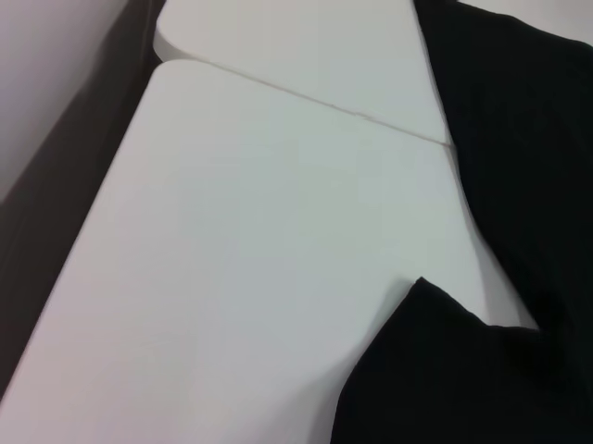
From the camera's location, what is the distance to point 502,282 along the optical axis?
334 millimetres

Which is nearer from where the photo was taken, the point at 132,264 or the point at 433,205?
the point at 132,264

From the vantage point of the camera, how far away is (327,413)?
0.239 m

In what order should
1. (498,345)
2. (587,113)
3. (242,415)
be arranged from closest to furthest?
(242,415), (498,345), (587,113)

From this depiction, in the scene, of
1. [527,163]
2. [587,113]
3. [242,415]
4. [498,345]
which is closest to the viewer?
[242,415]

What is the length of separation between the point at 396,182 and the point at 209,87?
5.22 inches

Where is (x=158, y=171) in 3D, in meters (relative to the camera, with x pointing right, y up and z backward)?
(-0.069, 0.028, -0.295)

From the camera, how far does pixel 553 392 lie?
286 mm

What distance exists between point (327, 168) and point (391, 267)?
0.075m

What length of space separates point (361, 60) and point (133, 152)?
0.221m

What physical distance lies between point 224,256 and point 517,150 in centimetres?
26.1

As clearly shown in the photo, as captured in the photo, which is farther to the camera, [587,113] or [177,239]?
[587,113]

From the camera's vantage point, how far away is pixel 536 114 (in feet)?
1.541

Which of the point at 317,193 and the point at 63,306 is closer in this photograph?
the point at 63,306

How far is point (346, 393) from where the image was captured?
246 mm

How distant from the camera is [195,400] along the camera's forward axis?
0.223 m

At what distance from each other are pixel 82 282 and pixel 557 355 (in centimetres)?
23.8

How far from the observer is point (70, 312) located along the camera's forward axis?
0.229m

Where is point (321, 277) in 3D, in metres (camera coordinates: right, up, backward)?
(0.016, -0.027, -0.288)

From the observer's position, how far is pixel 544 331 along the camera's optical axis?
0.311m

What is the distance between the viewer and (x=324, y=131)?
14.51 inches

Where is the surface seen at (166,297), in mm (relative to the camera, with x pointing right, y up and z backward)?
(-54, -32, -248)

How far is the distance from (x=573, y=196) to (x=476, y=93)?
0.113 m
